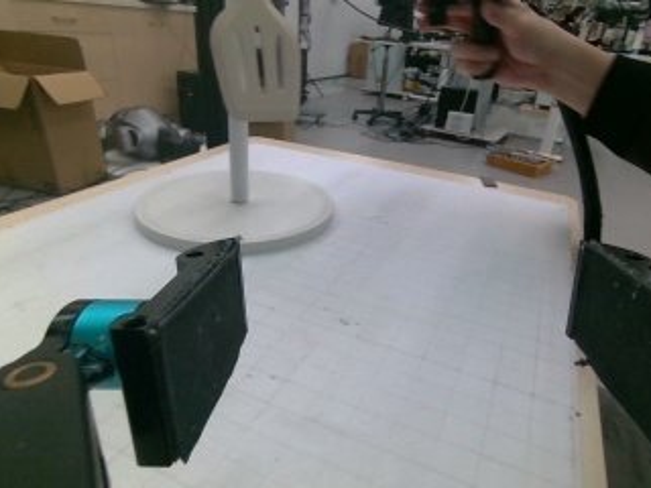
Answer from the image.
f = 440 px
The spot at 82,116 further away than the gridded mat near 422,306?
Answer: Yep
Tell me the distance from the viewpoint to the spot at 322,125. Tell me briefly.
Answer: I'd say 3593 millimeters.
Measure how far the gridded mat near 422,306 and the spot at 141,202 are from each other. Tell me briefly.
Answer: Roughly 310 millimeters.
From this vantage point, how far off is the spot at 251,312? Tell me briefly.
Answer: About 334 millimeters from the camera.
Checking: how far is the spot at 141,202 from my camera right now? Tell me briefly.
Answer: Its depth is about 476 millimeters.
Depth estimate for the spot at 568,55, please. Tell me briefly.
Answer: 395 millimeters or so.
which one is more distant the spot at 281,419 or the spot at 300,318
Tell me briefly.
Answer: The spot at 300,318, by depth.
